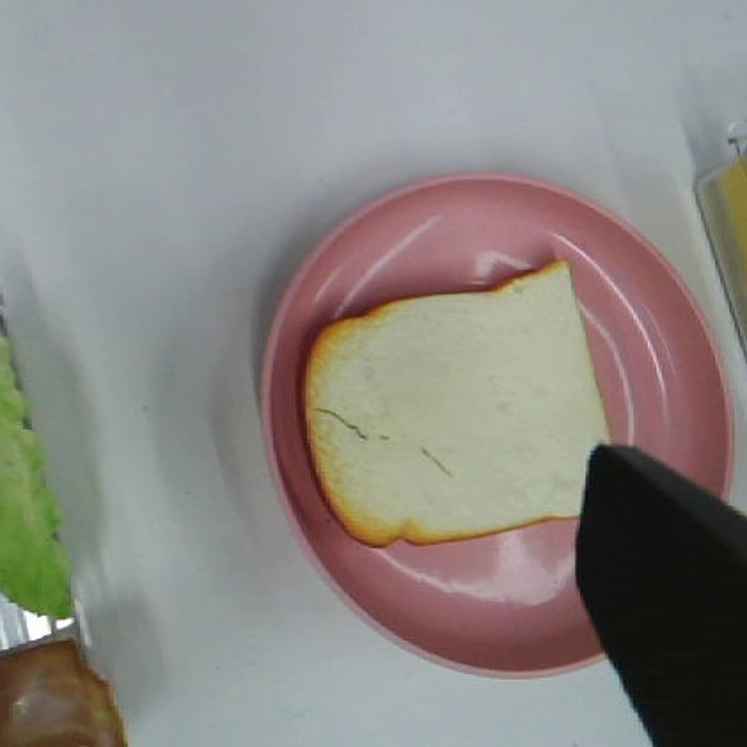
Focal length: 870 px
(1) Once the photo is flipped left to right, which side of the frame holds the plate at 492,605, right or left?
[1] right [2] left
Solution: [2] left
(2) If this image were projected onto a see-through screen, is the plate at 492,605 on the right or left for viewers behind the screen?
[1] right [2] left
Solution: [2] left
